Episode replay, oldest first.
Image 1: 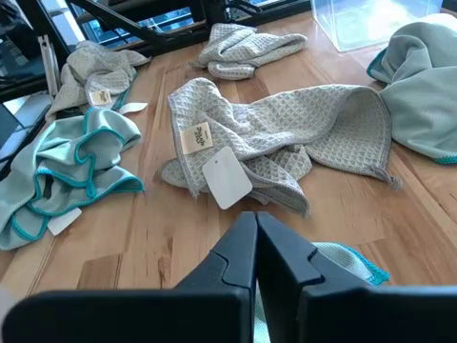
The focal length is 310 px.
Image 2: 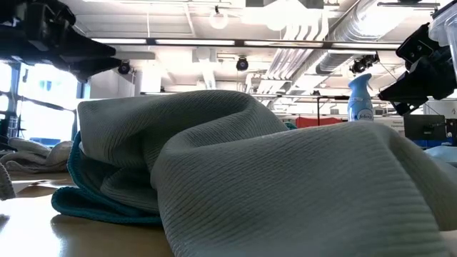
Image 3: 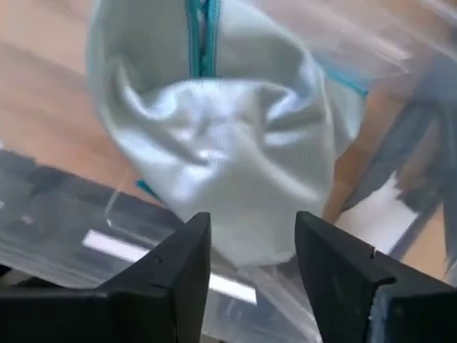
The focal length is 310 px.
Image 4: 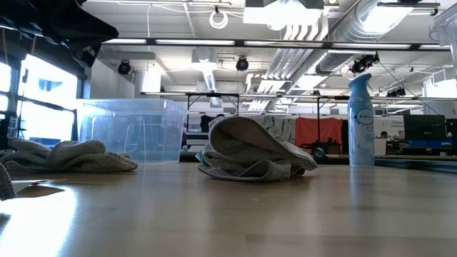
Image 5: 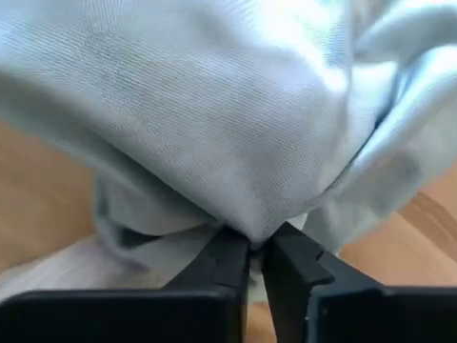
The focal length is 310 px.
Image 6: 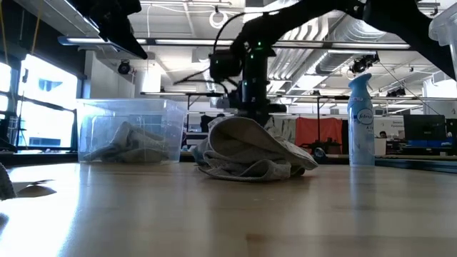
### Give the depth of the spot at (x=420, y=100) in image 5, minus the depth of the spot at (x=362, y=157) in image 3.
-176mm

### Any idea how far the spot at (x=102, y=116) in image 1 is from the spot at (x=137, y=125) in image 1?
68mm

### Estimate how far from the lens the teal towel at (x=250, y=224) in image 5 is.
92mm

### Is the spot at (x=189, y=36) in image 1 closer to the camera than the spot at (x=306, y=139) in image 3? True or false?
false

